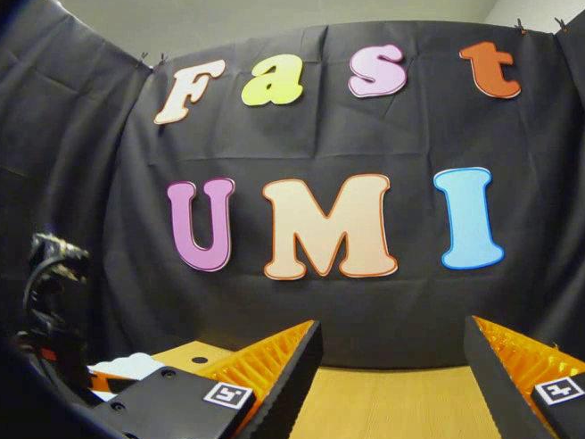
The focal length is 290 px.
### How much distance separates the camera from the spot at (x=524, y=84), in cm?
Around 59.1 cm.

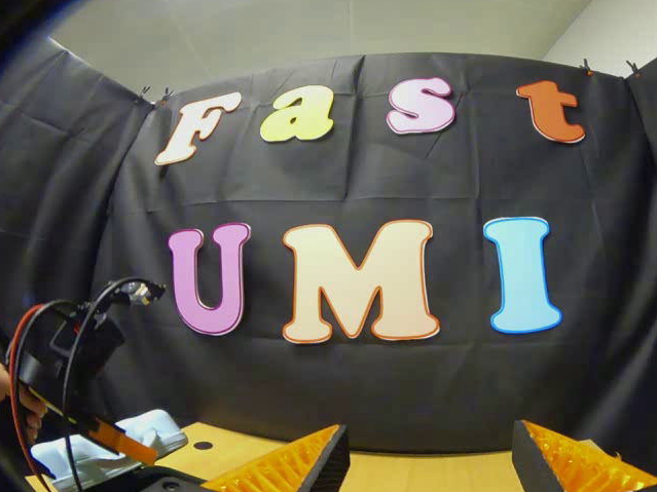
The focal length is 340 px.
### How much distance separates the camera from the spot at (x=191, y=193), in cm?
Around 93.4 cm.

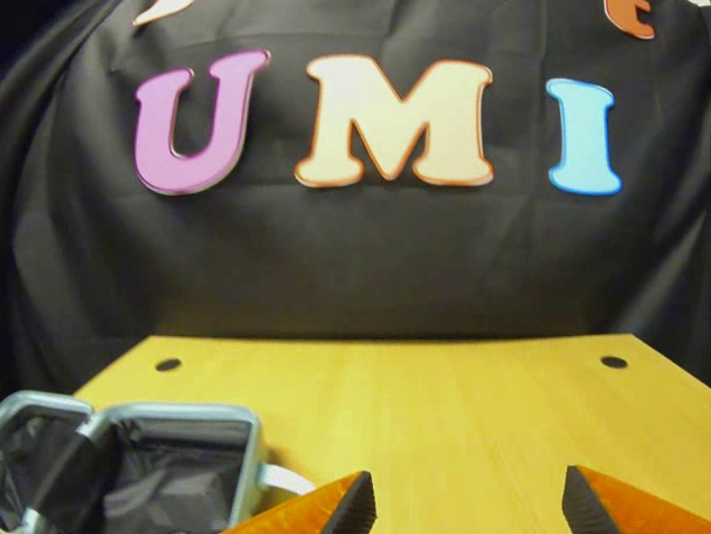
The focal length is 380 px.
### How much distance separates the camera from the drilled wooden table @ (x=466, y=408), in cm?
Around 45.9 cm.

